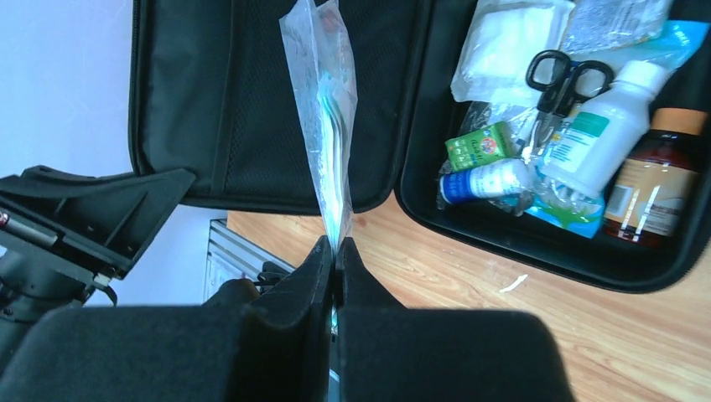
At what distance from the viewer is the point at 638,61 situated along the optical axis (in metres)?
0.256

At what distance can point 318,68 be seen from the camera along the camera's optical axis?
0.128 m

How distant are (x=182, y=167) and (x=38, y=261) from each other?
0.390 feet

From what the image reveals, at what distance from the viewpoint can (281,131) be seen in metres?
0.256

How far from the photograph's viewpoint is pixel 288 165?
26.8cm

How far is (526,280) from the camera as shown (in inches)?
14.13

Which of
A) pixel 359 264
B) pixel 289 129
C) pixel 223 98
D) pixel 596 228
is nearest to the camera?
pixel 359 264

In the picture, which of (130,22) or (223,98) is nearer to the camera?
(223,98)

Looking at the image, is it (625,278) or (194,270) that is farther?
(194,270)

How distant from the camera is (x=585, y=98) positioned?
28.7 centimetres

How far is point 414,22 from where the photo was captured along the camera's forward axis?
292 mm

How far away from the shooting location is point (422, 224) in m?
0.339

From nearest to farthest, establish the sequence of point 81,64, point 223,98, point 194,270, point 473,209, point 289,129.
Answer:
point 223,98 < point 289,129 < point 473,209 < point 81,64 < point 194,270

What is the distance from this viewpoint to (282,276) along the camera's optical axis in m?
0.620

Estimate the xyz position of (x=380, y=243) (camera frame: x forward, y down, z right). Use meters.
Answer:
(0.480, 0.059, 0.037)

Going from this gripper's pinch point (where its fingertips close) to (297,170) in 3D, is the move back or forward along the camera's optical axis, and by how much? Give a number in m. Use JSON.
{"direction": "forward", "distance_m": 0.123}

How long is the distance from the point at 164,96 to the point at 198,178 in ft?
0.184

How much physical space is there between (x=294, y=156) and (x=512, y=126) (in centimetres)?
20.6

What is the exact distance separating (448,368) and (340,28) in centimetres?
13.5

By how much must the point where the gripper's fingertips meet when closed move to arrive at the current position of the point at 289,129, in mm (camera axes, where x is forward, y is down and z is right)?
(109, -69, -39)

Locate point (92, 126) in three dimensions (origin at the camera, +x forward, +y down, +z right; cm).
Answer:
(58.1, -11.8, -42.2)

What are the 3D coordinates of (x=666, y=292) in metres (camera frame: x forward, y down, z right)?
(0.288, 0.076, 0.254)

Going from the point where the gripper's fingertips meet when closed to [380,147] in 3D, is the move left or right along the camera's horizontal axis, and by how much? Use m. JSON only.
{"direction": "right", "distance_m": 0.030}

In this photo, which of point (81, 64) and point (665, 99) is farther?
point (81, 64)

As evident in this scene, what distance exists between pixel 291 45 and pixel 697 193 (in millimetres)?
282

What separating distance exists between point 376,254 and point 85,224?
327 mm

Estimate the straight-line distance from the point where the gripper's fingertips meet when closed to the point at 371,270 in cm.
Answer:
35.2
